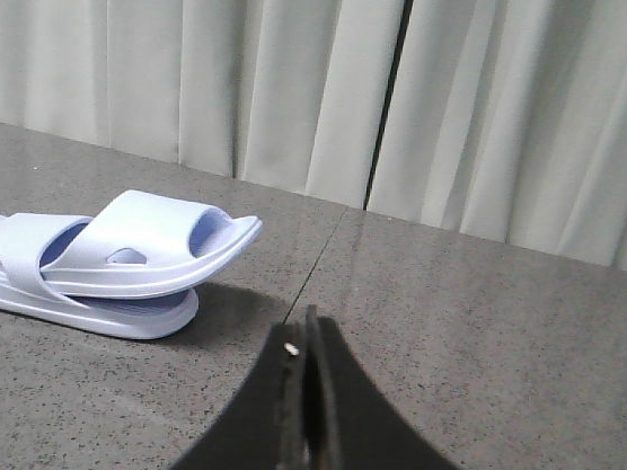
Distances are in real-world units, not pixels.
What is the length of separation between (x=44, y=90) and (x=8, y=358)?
0.58 meters

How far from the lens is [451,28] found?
26.51 inches

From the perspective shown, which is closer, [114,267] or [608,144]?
[114,267]

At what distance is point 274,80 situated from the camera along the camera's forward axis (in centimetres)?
74.8

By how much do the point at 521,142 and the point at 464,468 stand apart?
45.4 centimetres

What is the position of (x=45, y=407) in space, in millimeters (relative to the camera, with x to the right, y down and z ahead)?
(-174, 112, 363)

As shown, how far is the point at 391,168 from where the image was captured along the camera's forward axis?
75.6 centimetres

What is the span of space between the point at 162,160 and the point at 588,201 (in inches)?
23.26

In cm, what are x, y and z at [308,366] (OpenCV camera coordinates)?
(-0.1, 2.2, 9.6)

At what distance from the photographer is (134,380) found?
39.9 cm

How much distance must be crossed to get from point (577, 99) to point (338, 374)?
706mm

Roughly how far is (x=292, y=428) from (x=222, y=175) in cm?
76.2

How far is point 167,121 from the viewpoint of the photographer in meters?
0.81

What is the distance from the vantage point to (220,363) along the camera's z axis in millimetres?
432

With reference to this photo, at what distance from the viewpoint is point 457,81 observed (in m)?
0.70

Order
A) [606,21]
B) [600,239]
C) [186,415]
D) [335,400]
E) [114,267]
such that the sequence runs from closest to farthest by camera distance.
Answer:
[335,400]
[186,415]
[114,267]
[606,21]
[600,239]

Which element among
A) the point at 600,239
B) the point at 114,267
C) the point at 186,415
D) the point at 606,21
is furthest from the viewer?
the point at 600,239

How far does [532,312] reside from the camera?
0.59 m

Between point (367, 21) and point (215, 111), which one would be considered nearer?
point (367, 21)

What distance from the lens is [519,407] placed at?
0.45 metres

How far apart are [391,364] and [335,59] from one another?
420 millimetres

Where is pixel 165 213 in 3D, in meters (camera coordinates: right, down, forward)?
(-0.118, -0.017, 0.438)

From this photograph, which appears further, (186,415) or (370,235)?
(370,235)
